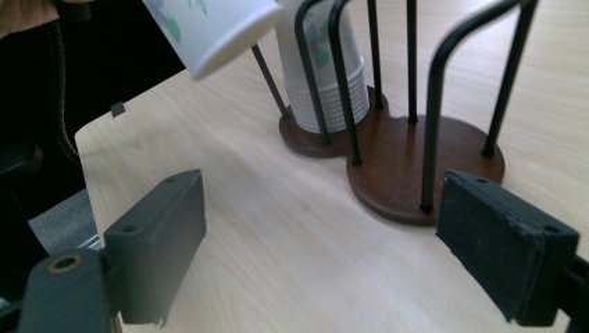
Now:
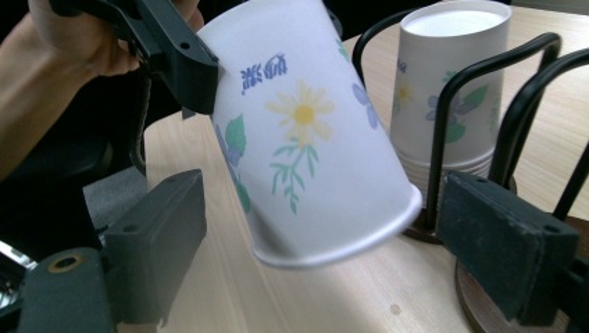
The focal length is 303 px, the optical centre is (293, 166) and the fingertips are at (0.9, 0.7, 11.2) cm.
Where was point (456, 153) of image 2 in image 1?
[327, 77]
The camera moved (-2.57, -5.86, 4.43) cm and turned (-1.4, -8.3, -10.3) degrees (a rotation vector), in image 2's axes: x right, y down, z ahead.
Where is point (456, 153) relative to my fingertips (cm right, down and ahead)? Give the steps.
Match in image 1: (327, 77)
Lens distortion: small
Without the rotation = (327, 77) rotated by (1.4, 8.3, 10.3) degrees = (390, 78)
Disparity in y = 78 - 153 = -75 px
Pixels from centre = 78 - 166 = -88 px
Depth = (focal length * move down - pixels from centre * move ahead) / disparity = (303 * (-5.86) - (-88) * 4.43) / (-75) = (-1775.58 - (-389.84)) / (-75) = -1385.74 / (-75) = 18.5 cm
Right of the camera = (x - centre x) * depth / focal length = (456 - 293) * 18.5 / 303 = 10.0 cm
Down from the camera = (y - centre y) * depth / focal length = (153 - 166) * 18.5 / 303 = -0.8 cm
Offset = (right, down, depth) - fingertips = (10.0, -0.8, 18.5) - (0.9, 0.7, 11.2) = (9.1, -1.5, 7.3) cm
Between the fingers? no
